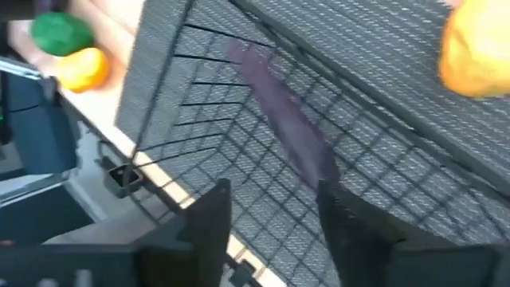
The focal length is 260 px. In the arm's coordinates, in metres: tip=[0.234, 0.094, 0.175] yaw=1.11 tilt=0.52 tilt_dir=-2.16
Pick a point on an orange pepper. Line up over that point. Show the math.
Orange pepper: at (84, 67)
Spot straight below the gripper: (353, 117)
Error right in the picture ≈ -0.383 m
Error up in the picture ≈ 0.050 m
Picture right, in the arm's axes = (cos(yaw), sin(yaw)) = (cos(1.11), sin(1.11)) = (0.445, 0.896)
Picture up, in the arm's axes = (-sin(yaw), cos(yaw)) = (-0.896, 0.445)
Move = error right × picture right + error up × picture up = -0.383 × (0.445, 0.896) + 0.050 × (-0.896, 0.445) = (-0.215, -0.321) m
Target = tip + move = (0.234, 0.094) + (-0.215, -0.321) = (0.019, -0.227) m
Length of the move = √((-0.215)² + (-0.321)²) = 0.386 m
Already lined up (within 0.02 m)? 0.386 ≥ 0.02, so no
